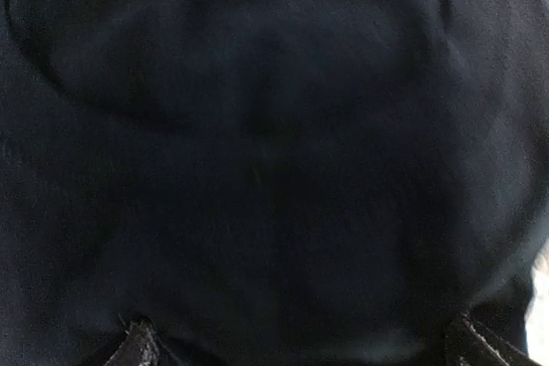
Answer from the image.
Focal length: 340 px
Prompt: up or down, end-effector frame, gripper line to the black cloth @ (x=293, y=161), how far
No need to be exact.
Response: up by 5 cm

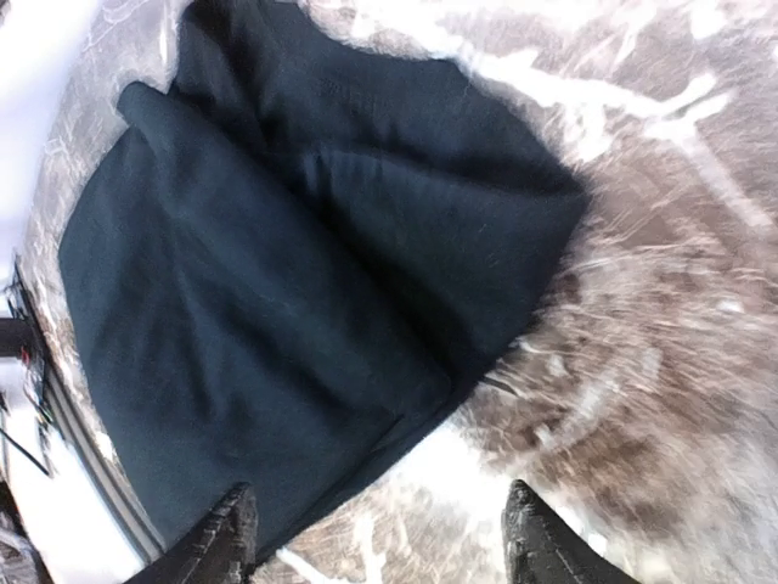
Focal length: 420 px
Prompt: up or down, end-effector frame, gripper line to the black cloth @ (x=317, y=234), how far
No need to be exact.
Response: up by 4 cm

